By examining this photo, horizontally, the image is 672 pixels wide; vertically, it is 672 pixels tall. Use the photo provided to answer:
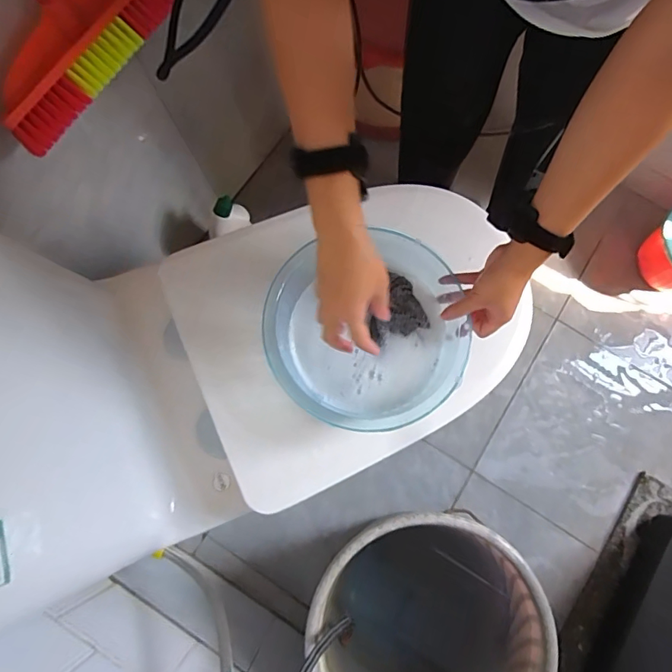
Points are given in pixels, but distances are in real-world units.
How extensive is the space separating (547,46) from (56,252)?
743mm

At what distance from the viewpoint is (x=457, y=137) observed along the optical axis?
757 mm

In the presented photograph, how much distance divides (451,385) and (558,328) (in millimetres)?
677

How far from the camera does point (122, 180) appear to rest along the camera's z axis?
0.828 metres

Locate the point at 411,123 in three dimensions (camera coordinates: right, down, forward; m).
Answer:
(0.128, -0.357, 0.766)

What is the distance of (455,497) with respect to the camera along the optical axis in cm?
99.5

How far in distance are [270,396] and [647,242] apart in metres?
0.994

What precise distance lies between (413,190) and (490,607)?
899 mm

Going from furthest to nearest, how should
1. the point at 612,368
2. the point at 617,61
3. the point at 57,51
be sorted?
the point at 612,368
the point at 57,51
the point at 617,61

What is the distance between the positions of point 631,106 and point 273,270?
1.436 feet

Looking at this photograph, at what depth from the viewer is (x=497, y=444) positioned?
1007mm

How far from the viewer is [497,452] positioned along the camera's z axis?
100.4 cm

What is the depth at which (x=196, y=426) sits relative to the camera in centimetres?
64.8

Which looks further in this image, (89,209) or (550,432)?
(550,432)

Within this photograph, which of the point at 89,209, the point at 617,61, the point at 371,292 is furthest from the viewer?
the point at 89,209

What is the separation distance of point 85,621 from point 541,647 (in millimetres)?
613

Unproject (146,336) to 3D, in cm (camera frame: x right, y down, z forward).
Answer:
(-25.2, -0.1, 65.3)

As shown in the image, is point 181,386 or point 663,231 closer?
point 181,386

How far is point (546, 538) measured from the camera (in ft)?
3.143

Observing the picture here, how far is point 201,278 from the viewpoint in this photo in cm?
63.1

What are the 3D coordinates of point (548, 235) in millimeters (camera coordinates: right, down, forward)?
(206, -98, 434)

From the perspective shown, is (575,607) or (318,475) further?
(575,607)

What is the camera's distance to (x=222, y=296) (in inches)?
24.52
